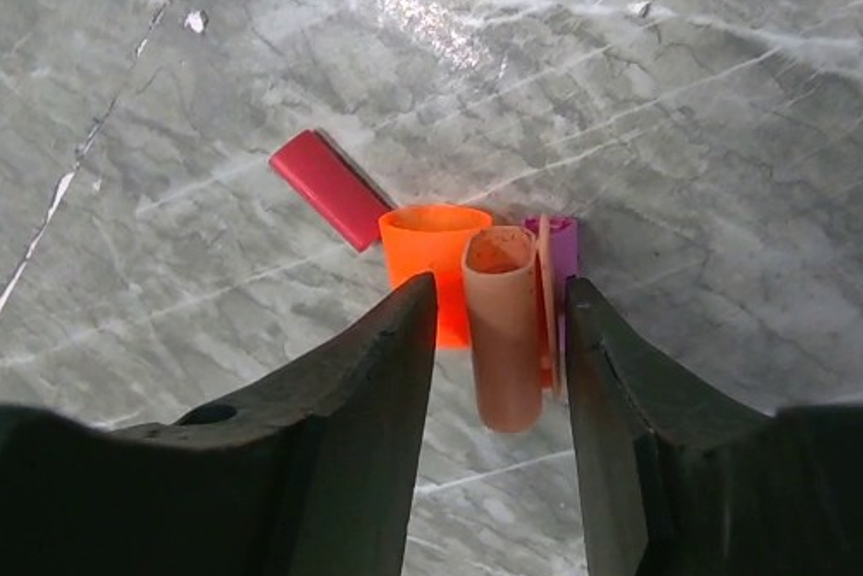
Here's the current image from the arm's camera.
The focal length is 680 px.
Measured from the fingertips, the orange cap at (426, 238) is 0.8 inches away.
